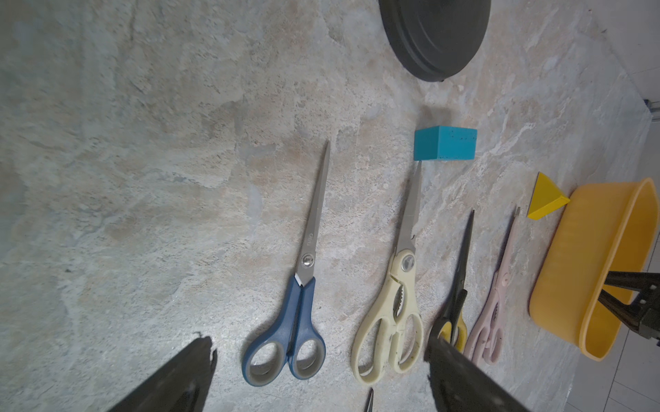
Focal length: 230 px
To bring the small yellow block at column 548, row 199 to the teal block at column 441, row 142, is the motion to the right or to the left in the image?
left
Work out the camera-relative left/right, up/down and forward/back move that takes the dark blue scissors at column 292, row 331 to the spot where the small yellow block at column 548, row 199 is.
right: 316 millimeters, up: 101 millimeters and forward: 124 millimeters
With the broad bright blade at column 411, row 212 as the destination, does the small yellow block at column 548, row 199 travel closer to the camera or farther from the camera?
closer
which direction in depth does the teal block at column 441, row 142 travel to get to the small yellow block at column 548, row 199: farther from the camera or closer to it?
farther
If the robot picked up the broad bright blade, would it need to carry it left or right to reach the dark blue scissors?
left
